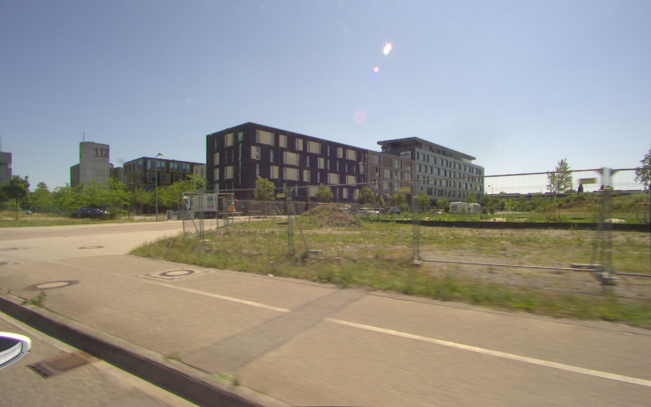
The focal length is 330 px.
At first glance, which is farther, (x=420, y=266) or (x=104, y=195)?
(x=104, y=195)

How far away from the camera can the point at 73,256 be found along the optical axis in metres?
9.35

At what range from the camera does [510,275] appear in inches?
263

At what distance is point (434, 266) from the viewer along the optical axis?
7.98 meters

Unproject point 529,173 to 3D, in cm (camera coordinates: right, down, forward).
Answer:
(405, -69, 663)

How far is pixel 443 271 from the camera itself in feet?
23.6

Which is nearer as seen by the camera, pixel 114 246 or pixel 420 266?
pixel 420 266

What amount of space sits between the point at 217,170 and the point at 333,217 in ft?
155

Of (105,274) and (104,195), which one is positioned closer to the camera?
(105,274)

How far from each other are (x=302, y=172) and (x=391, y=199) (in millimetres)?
22287

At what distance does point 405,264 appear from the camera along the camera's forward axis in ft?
24.2

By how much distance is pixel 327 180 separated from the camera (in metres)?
74.4

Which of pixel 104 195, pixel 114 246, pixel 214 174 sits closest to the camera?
pixel 114 246

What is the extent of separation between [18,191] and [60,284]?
5427cm

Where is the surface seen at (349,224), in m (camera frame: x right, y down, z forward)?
(1.82, 1.06, 25.62)

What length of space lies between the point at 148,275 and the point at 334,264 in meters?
3.78

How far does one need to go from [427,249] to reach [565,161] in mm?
30575

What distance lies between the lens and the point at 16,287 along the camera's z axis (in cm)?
581

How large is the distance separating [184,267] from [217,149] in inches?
2508

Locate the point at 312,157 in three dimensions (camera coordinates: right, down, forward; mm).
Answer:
(-2798, -10808, 71110)

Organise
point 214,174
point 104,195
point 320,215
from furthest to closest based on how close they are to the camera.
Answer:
point 214,174 > point 104,195 > point 320,215

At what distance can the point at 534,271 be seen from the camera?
717cm

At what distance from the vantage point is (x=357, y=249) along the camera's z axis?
11.2 meters
